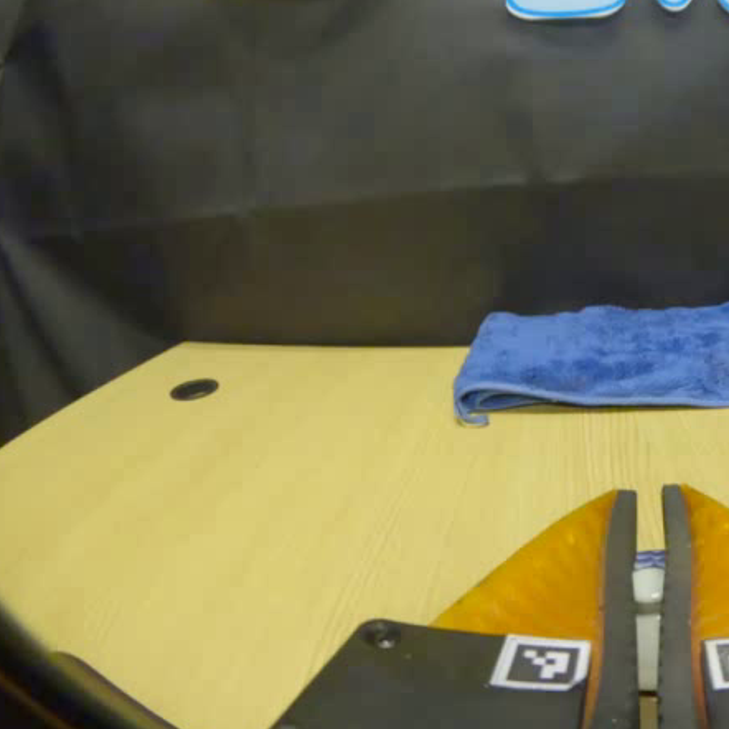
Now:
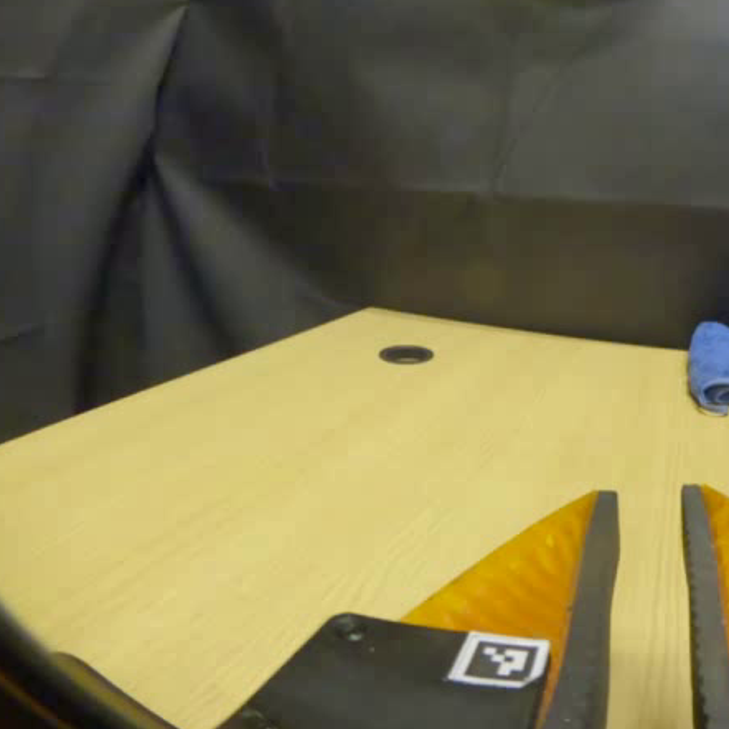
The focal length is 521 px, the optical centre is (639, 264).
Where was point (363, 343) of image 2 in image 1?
[158, 384]
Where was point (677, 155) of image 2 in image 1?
[421, 137]
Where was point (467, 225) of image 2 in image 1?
[239, 246]
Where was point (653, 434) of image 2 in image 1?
[404, 454]
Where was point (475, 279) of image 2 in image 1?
[260, 301]
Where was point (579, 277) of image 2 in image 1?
[351, 285]
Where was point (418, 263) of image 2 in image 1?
[208, 292]
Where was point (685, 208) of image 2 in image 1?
[439, 193]
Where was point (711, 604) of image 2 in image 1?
on the gripper
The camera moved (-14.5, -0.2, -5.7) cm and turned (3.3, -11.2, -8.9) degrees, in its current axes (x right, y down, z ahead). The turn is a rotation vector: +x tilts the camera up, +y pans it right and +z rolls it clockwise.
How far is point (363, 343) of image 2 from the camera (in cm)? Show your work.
Same point in image 1: (158, 384)
Lens distortion: too large to triangulate
Depth ≈ 52.3 cm
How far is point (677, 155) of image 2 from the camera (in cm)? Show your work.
Same point in image 1: (421, 137)
Lens distortion: too large to triangulate
Depth ≈ 59.3 cm
